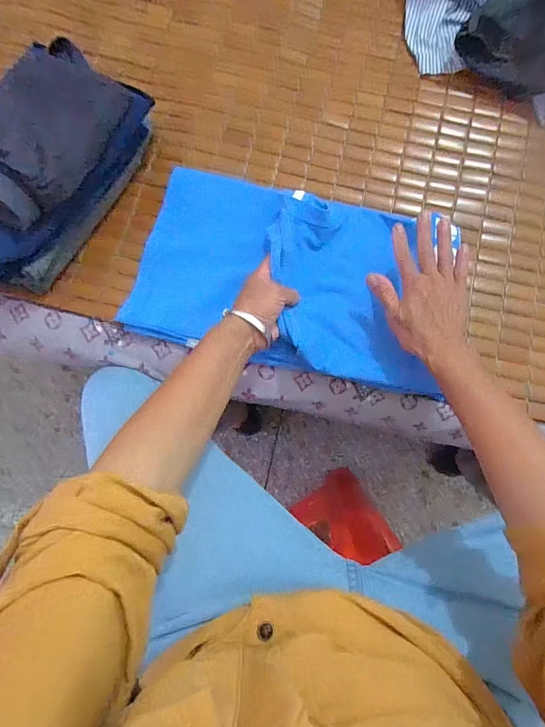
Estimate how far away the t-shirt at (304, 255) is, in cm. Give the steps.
Edge pixels: (115, 317), (439, 389)
Real size ≈ 39.6 cm
Size in pixels = √((439 − 115)² + (389 − 317)²) = 332 px
Focal length ≈ 400 px
Distance = focal length × real size / size in pixels = 400 × 39.6 / 332 = 47.7 cm
